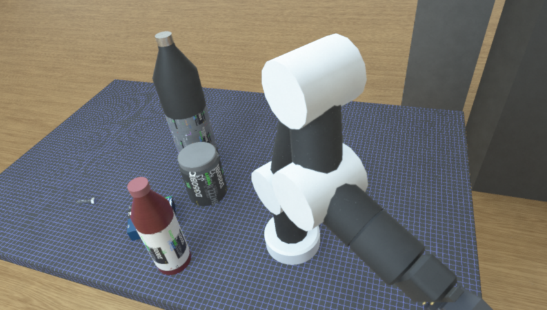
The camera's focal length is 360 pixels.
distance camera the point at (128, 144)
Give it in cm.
~93.8 cm
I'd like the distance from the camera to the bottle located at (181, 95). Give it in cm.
~69.2 cm
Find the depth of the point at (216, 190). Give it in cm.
~73.1 cm
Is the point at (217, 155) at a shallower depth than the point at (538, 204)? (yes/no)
Yes
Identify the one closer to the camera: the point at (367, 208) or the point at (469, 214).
The point at (367, 208)
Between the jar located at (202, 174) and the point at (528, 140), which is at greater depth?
The point at (528, 140)
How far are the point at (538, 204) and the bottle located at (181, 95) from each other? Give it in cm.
~146.9 cm
